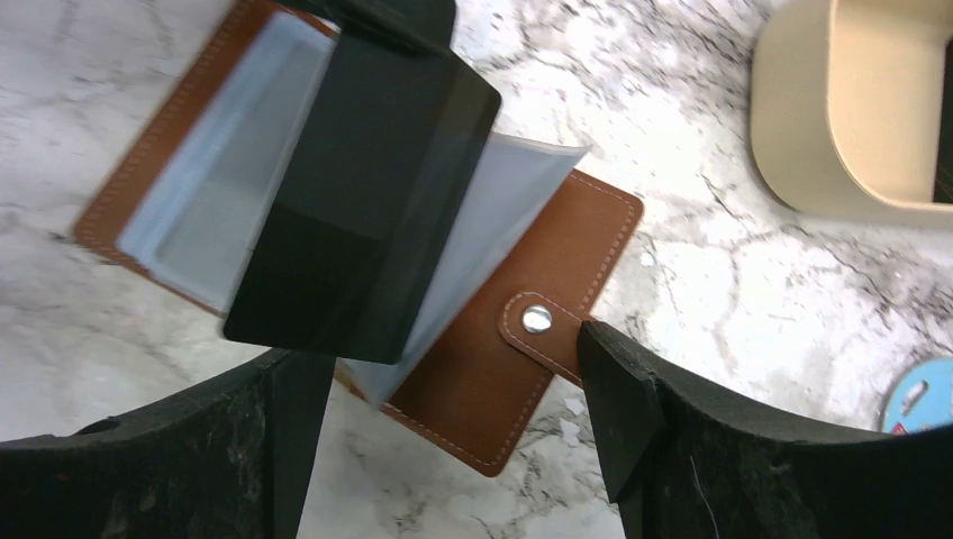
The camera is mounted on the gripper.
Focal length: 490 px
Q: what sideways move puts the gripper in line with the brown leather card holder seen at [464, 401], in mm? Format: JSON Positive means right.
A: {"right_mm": 2}
